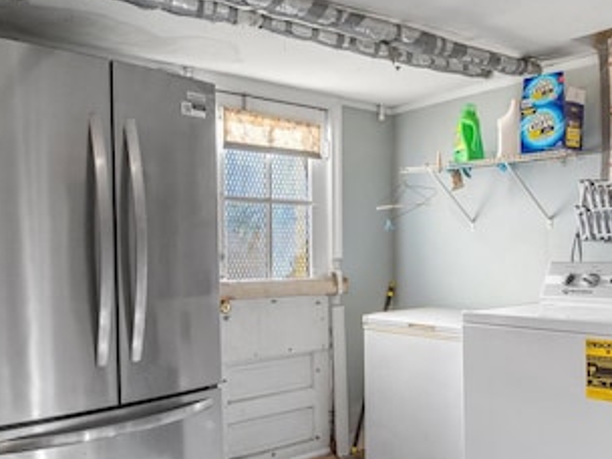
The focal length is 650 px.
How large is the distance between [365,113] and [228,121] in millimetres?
1037

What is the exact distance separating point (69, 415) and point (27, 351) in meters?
0.25

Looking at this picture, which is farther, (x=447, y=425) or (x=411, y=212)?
(x=411, y=212)

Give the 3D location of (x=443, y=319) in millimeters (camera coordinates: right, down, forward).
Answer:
(710, 465, 3299)

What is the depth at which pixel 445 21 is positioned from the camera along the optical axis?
9.08ft

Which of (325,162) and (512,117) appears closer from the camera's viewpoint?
(512,117)

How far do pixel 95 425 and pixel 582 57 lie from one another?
2768mm

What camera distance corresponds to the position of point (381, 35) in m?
2.62

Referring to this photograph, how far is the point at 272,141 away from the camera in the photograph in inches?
147

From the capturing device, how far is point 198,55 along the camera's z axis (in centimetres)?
324

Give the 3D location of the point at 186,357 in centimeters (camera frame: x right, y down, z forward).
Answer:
(-44, 48, 238)

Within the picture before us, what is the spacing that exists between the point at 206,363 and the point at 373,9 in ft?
5.04

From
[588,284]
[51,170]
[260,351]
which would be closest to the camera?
[51,170]

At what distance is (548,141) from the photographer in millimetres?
3035

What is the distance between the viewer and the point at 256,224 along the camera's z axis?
12.3 feet

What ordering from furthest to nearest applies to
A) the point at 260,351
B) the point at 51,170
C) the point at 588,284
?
the point at 260,351, the point at 588,284, the point at 51,170

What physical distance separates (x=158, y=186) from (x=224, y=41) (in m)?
0.97

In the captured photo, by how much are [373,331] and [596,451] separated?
1.45 metres

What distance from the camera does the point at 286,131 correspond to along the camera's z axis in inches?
149

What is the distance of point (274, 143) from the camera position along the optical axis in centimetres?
373

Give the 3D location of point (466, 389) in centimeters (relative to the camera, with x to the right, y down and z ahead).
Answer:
(67, 67, 268)

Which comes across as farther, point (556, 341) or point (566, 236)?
point (566, 236)

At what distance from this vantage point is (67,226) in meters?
2.07
